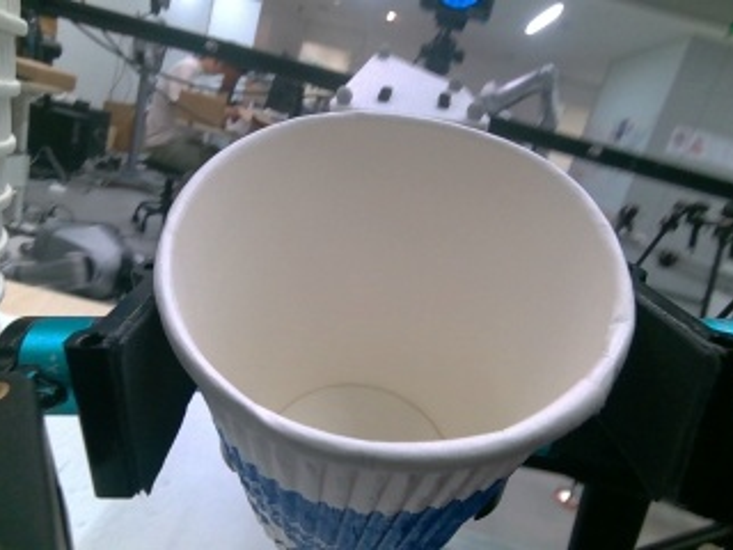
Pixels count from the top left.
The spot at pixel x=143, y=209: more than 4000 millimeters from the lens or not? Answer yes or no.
no
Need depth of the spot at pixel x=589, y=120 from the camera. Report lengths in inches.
160.9 inches
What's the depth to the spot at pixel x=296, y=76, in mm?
1045 millimeters
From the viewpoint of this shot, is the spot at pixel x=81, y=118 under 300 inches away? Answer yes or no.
yes
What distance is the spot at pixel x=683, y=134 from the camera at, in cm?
403.4 centimeters
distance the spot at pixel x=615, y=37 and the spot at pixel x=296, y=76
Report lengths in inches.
149.1 inches
